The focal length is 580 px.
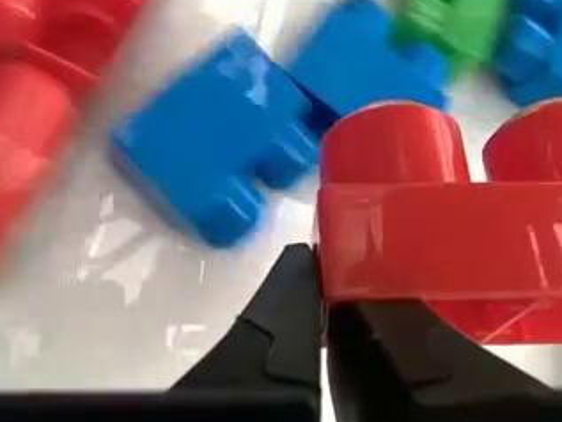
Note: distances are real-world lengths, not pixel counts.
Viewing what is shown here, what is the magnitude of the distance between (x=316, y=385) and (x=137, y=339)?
0.168 meters

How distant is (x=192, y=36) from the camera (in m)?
0.244

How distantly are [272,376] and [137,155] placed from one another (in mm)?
150

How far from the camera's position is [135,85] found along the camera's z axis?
9.13 inches

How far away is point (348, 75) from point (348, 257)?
0.153 m

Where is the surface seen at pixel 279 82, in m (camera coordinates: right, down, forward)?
(-0.001, -0.049, 0.217)

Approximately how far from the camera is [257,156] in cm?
21.1

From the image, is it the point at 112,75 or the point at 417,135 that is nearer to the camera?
the point at 417,135

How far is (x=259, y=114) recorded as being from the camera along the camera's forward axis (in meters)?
0.212

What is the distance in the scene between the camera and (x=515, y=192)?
9.2 cm

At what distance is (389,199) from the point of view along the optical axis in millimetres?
91

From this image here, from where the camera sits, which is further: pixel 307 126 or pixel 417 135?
pixel 307 126

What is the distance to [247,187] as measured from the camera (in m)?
0.209

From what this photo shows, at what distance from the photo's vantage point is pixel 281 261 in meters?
0.097

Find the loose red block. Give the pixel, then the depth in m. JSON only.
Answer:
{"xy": [522, 218], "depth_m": 0.090}

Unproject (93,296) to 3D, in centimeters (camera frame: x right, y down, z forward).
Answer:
(-7.0, 3.2, 21.2)

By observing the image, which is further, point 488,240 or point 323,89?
point 323,89

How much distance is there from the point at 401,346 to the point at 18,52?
0.152 metres
